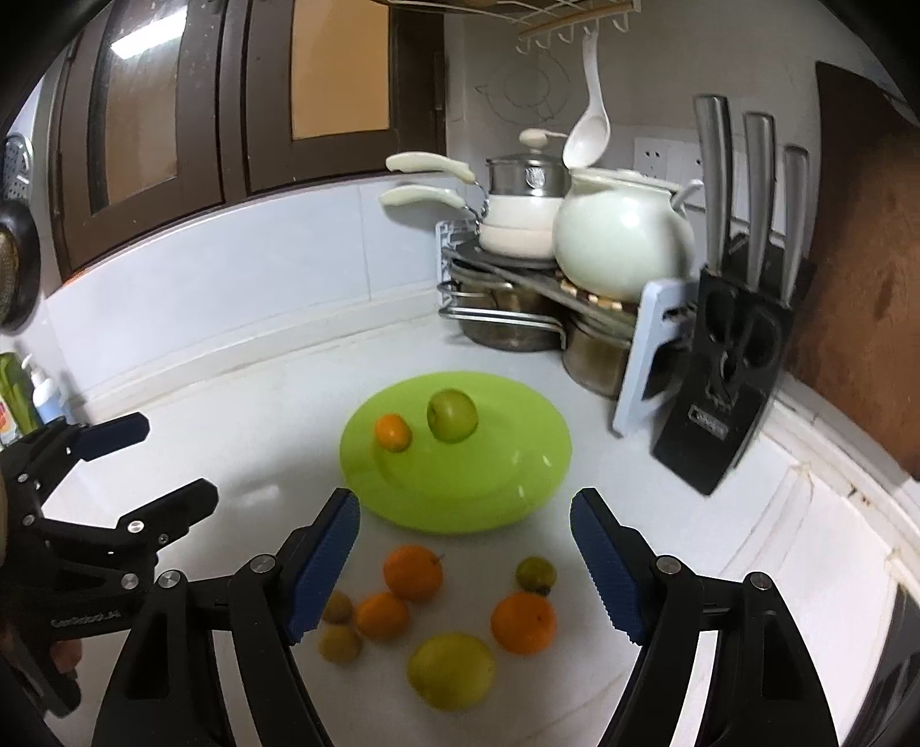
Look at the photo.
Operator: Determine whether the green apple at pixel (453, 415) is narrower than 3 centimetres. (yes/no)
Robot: no
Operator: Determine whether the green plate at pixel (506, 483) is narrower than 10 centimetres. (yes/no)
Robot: no
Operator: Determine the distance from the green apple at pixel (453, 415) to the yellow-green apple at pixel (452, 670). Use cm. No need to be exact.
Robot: 22 centimetres
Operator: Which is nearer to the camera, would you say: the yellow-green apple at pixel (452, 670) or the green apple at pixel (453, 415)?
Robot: the yellow-green apple
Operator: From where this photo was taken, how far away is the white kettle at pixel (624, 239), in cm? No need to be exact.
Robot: 27 centimetres
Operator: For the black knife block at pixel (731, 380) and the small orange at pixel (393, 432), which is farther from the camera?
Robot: the small orange
